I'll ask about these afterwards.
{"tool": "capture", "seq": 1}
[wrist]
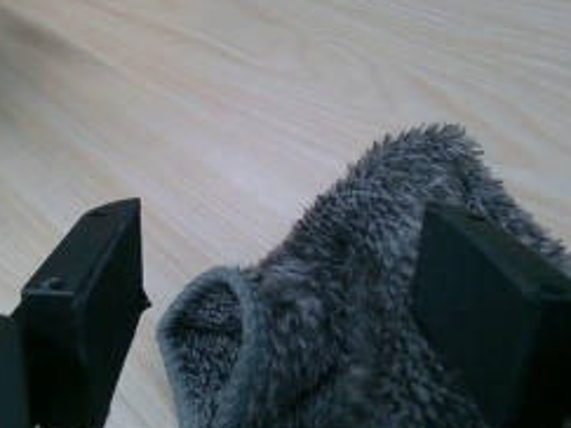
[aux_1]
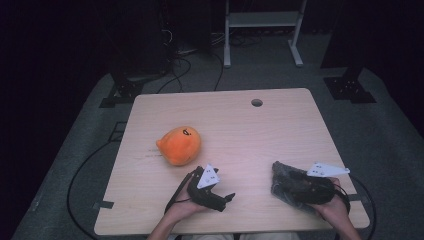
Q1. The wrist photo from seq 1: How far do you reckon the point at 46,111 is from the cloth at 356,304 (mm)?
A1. 177 mm

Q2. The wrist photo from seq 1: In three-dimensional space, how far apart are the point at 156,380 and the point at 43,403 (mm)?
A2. 84 mm

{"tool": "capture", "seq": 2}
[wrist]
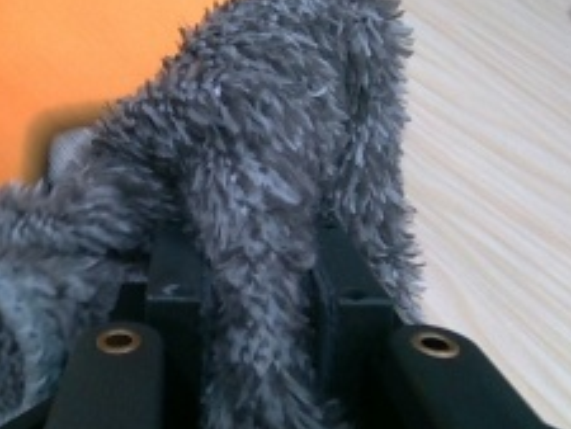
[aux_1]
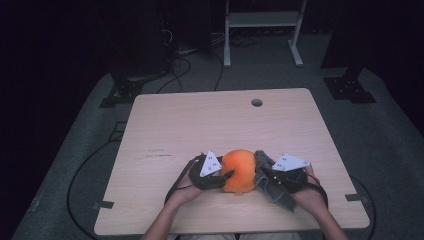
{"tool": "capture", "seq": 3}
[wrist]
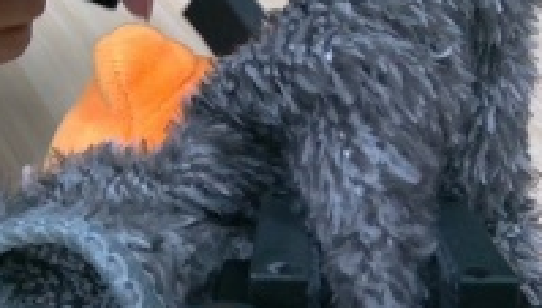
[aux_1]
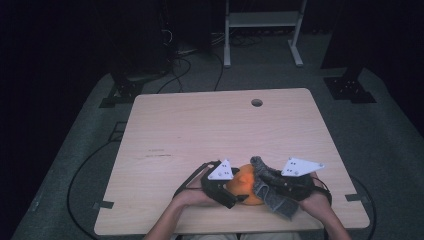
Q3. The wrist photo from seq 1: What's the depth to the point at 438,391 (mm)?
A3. 93 mm

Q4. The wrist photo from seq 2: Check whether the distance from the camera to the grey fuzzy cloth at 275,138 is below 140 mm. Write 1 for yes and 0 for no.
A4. 1

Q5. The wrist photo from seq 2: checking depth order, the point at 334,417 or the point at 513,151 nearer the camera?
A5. the point at 334,417

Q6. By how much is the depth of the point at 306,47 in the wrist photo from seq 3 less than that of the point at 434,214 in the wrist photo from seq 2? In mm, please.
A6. 146 mm

